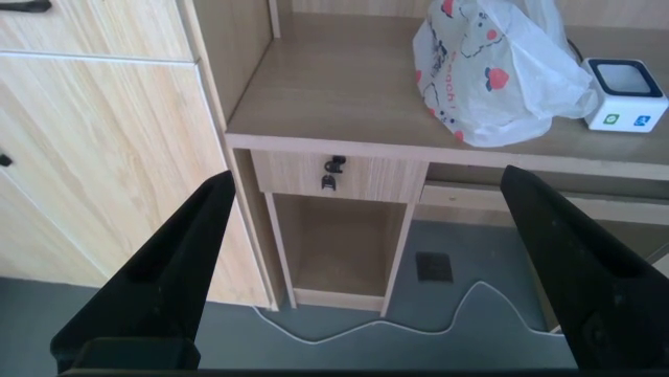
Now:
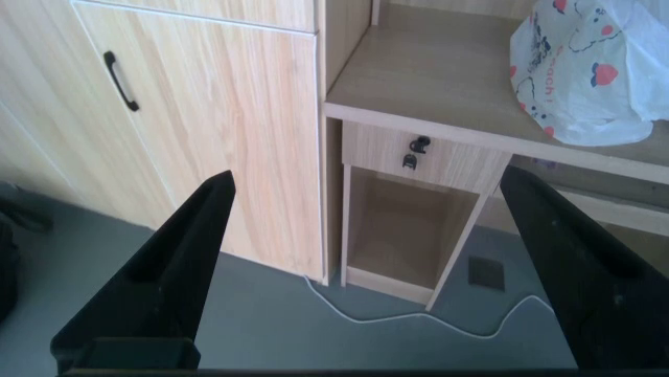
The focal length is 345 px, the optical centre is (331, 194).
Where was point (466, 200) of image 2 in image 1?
[398, 207]
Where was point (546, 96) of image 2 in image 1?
[449, 103]
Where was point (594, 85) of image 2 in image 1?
[489, 89]
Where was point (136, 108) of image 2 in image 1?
[8, 162]
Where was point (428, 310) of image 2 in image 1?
[382, 316]
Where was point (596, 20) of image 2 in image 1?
[480, 24]
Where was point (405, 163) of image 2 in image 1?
[324, 185]
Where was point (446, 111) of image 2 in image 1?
[356, 126]
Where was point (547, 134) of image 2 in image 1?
[457, 138]
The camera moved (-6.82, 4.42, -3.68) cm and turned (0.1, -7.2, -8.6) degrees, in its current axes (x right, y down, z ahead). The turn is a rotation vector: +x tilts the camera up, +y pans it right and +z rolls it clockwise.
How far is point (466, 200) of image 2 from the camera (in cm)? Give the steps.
Match in image 1: (398, 207)
Lens distortion: small
Without the rotation = (398, 207) rotated by (-0.1, 7.2, 8.6) degrees = (441, 222)
Disparity in x = 441 - 466 = -25 px
Pixels from centre = 441 - 331 = 110 px
Depth = (focal length × move right - pixels from centre × move ahead) / disparity = (345 × (-6.82) - 110 × (-3.68)) / (-25) = (-2352.9 - (-404.8)) / (-25) = -1948.1 / (-25) = 77.9 cm
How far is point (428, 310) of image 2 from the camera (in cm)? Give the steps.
Match in image 1: (382, 316)
Lens distortion: small
Without the rotation = (382, 316) rotated by (-0.1, 7.2, 8.6) degrees = (408, 329)
Disparity in x = 408 - 428 = -20 px
Pixels from centre = 408 - 331 = 77 px
Depth = (focal length × move right - pixels from centre × move ahead) / disparity = (345 × (-6.82) - 77 × (-3.68)) / (-20) = (-2352.9 - (-283.36)) / (-20) = -2069.54 / (-20) = 103.5 cm
